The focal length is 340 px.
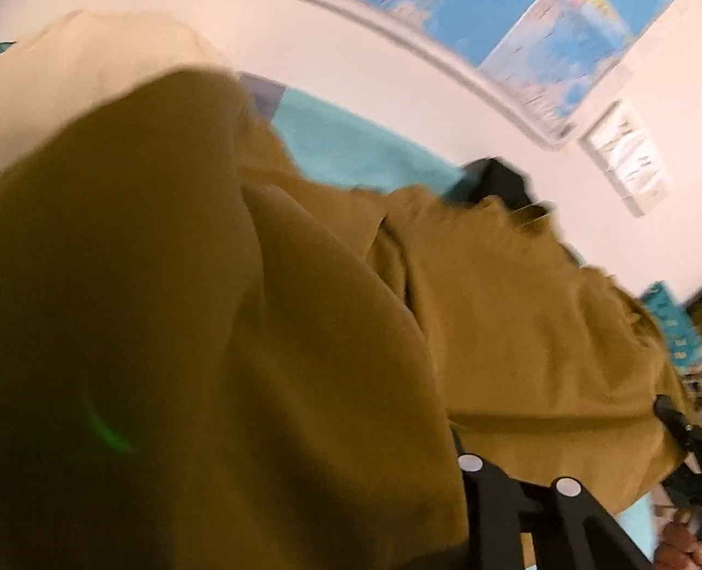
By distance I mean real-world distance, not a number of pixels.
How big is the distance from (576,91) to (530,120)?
7.6 cm

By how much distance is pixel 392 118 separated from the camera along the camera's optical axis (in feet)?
1.06

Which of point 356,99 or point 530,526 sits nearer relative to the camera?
point 530,526

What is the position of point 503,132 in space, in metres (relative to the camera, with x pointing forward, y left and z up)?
(0.332, -0.176, 0.183)

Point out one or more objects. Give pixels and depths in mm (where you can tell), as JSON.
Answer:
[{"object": "cream cloth", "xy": [58, 89]}, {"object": "large mustard-brown garment", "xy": [228, 356]}, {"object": "turquoise bed sheet", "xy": [346, 145], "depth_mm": 319}]

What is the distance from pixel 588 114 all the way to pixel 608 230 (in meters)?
0.25

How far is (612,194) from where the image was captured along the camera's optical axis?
0.39 m

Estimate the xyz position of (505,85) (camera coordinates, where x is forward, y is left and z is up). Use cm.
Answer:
(28.6, -16.5, 22.1)

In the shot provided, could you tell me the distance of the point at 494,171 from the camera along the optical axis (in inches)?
13.84

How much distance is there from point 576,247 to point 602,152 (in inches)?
7.72

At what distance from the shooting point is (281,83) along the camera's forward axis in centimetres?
28.4

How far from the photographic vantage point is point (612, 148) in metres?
0.33

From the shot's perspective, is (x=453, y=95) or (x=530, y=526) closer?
(x=530, y=526)

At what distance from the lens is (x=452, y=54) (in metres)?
0.26

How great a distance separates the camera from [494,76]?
0.917 ft

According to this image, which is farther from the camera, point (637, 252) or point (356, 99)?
point (637, 252)

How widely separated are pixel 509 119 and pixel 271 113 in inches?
10.23

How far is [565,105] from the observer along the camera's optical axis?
0.963ft
